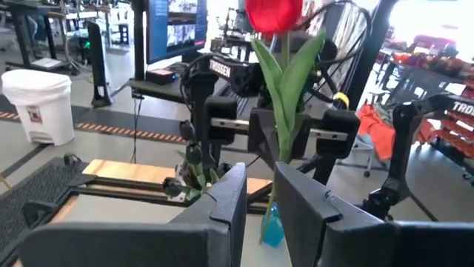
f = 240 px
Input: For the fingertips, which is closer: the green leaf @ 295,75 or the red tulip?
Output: green leaf
